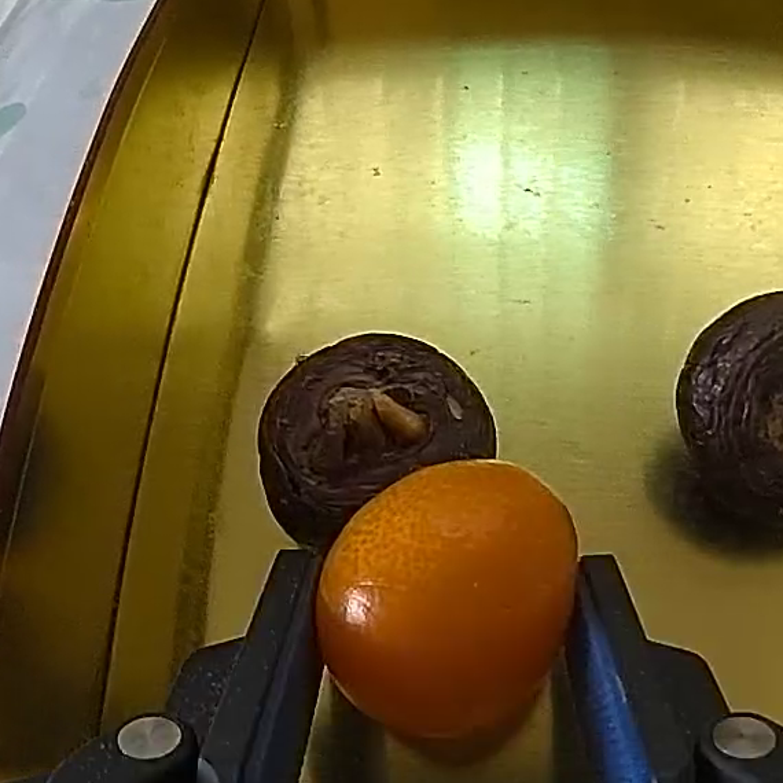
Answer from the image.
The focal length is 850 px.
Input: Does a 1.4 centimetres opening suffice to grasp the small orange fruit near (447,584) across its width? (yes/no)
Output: no
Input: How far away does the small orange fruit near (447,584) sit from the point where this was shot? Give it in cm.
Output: 10.1 centimetres
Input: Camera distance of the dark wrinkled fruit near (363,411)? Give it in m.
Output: 0.130 metres
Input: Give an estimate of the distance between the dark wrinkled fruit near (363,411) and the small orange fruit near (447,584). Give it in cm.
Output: 3.7 centimetres
